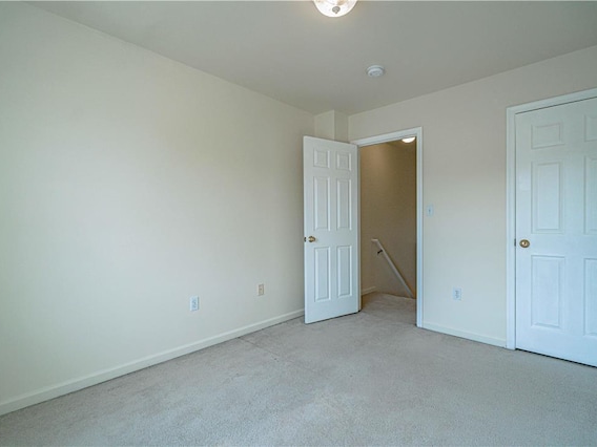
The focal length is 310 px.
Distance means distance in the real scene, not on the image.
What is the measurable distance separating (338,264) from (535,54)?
2563mm

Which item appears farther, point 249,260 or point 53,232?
point 249,260

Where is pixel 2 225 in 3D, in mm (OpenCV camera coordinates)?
(-1706, 9, 1842)

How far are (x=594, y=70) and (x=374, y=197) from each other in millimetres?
2906

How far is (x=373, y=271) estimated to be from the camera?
193 inches

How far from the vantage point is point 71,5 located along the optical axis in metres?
1.92

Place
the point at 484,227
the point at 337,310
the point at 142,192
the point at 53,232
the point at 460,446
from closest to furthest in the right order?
the point at 460,446 → the point at 53,232 → the point at 142,192 → the point at 484,227 → the point at 337,310

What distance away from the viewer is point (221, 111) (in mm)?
2909

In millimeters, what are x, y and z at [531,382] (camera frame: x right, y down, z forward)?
(1583, 1082, 2108)

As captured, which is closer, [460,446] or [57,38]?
[460,446]

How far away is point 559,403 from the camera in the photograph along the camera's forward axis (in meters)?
1.86

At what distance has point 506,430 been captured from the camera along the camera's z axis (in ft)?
5.34

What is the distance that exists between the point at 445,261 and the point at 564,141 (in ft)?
4.53

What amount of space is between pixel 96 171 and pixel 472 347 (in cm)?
329

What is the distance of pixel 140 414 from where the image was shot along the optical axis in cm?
182

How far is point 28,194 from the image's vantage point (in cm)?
192

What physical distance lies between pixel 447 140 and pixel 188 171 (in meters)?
2.45

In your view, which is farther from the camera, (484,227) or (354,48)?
(484,227)

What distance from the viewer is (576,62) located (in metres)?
2.38

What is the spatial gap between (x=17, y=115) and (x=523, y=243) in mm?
3730

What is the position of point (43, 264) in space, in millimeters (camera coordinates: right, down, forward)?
(-1583, 258, 1981)

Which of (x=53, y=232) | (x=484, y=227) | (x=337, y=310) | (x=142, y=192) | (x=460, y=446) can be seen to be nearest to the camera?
(x=460, y=446)

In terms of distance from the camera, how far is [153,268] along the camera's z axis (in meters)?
2.47
